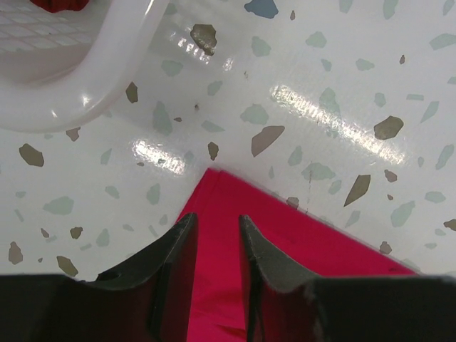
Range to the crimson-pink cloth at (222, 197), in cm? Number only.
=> 19.5
